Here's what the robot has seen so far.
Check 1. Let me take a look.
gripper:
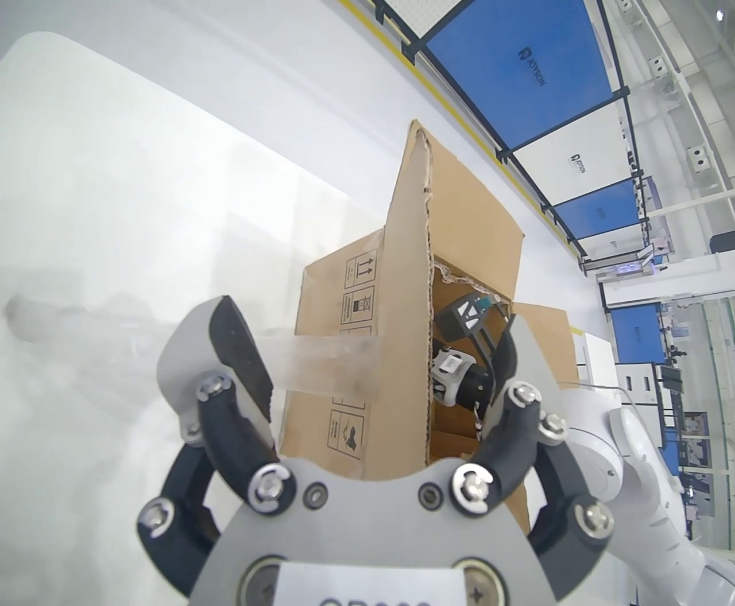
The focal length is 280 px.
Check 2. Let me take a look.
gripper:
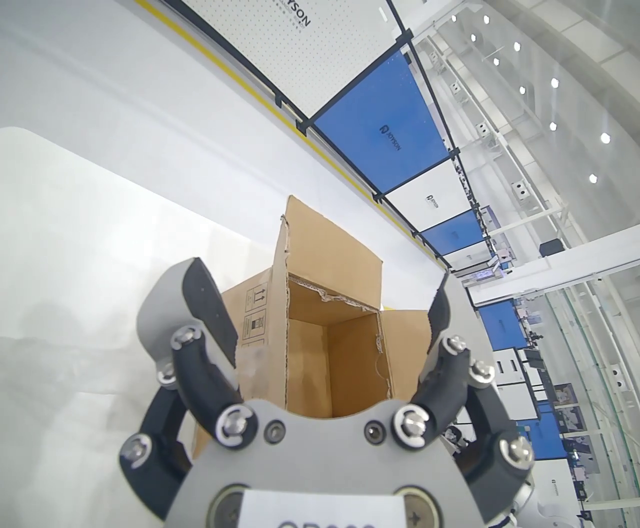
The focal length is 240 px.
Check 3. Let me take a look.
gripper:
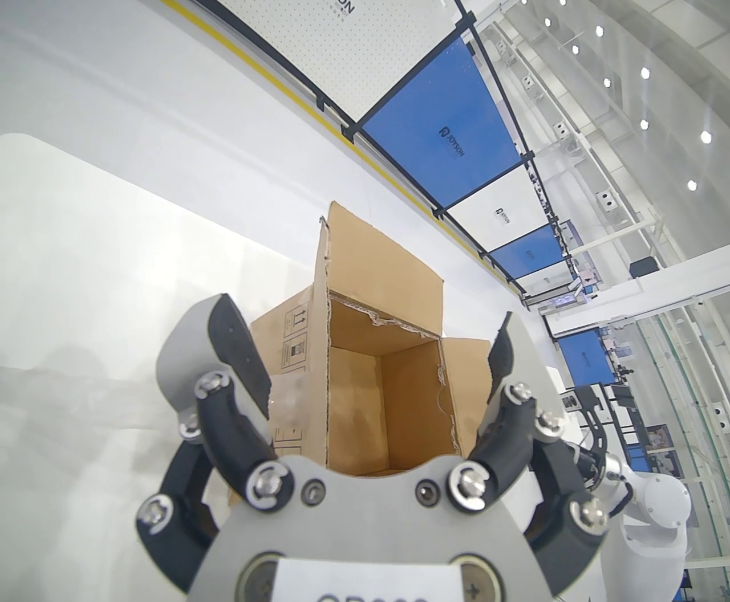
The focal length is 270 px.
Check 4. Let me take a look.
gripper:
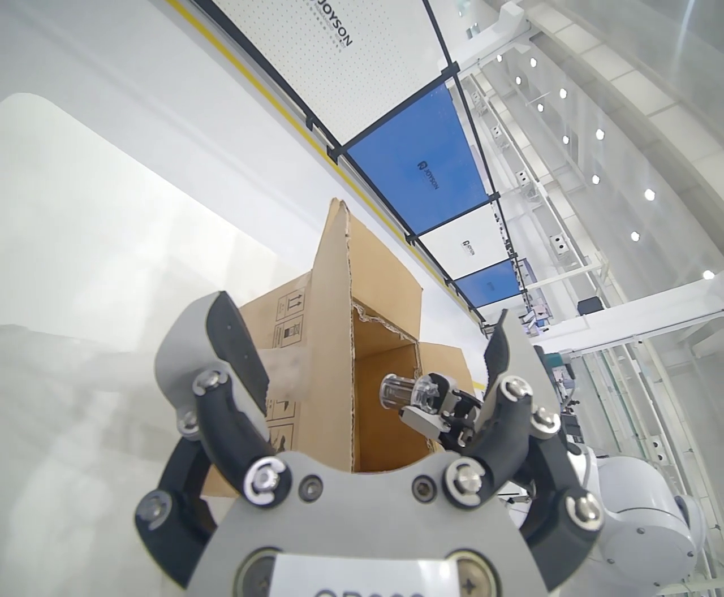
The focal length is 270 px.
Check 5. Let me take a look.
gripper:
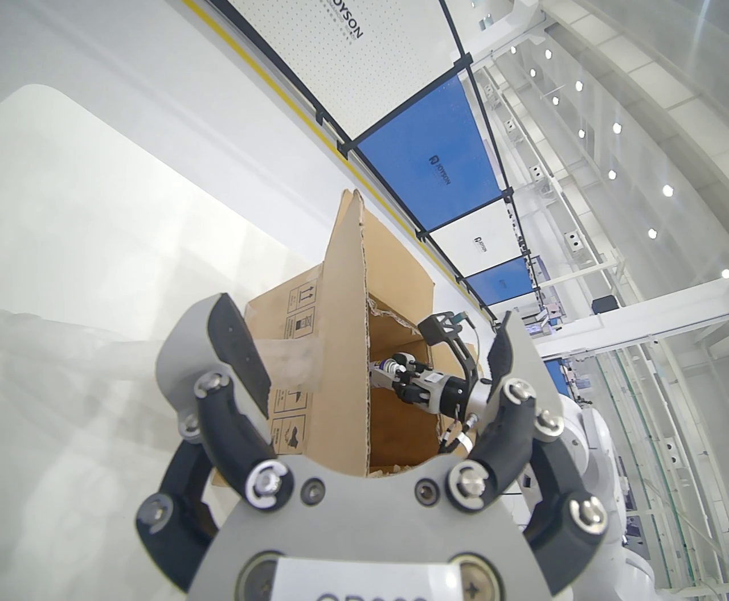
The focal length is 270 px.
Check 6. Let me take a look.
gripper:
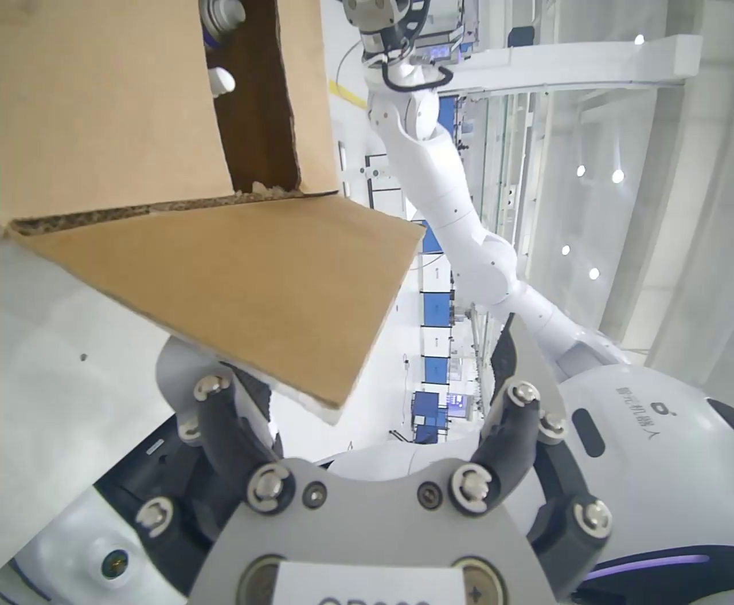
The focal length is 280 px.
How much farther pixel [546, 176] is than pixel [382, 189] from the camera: 119.3 inches.
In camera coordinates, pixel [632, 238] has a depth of 190.5 inches.
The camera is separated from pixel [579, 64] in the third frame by 188.9 inches.
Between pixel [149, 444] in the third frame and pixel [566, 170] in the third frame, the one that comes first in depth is pixel [149, 444] in the third frame.
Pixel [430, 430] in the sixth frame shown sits 251.1 inches from the camera.
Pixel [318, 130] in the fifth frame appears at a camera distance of 83.1 inches.
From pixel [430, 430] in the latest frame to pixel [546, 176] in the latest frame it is 251.9 inches.
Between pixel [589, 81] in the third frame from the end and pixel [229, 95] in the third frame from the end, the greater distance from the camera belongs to pixel [589, 81] in the third frame from the end.
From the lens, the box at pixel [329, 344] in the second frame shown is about 22.9 inches away.
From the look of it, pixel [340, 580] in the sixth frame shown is 1.8 inches from the camera.
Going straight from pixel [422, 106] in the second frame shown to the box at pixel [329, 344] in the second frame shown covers 98.8 inches.
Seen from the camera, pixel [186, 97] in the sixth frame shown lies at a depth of 5.2 inches.
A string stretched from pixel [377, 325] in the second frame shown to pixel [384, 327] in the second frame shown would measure 0.7 inches.
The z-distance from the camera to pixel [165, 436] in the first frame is 9.9 inches.
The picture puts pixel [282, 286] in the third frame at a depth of 19.3 inches.
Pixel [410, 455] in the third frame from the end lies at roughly 18.3 inches from the camera.
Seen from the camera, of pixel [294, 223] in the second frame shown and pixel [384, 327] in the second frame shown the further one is pixel [384, 327] in the second frame shown.
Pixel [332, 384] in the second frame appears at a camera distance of 21.4 inches.
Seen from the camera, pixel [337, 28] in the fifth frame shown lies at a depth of 63.7 inches.
